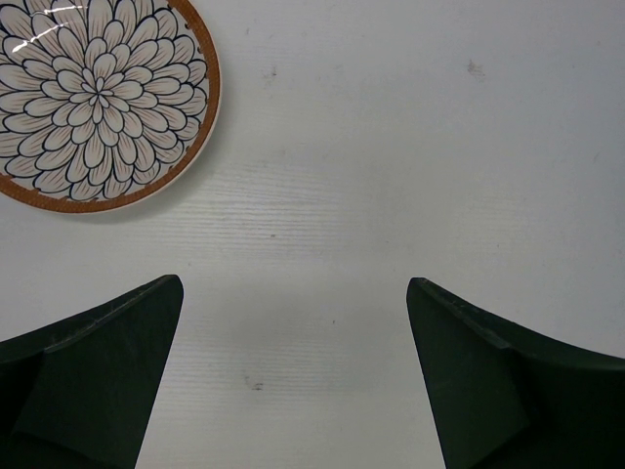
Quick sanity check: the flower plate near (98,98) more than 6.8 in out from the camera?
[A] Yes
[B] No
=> A
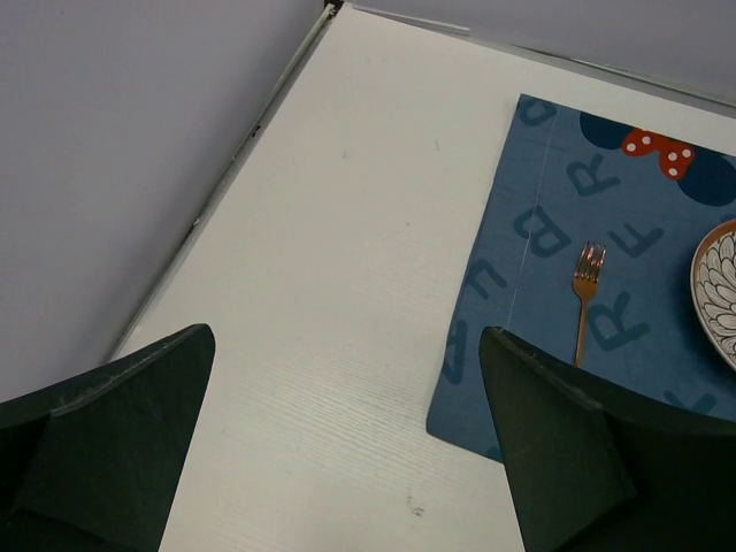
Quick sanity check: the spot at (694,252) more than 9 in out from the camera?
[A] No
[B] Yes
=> B
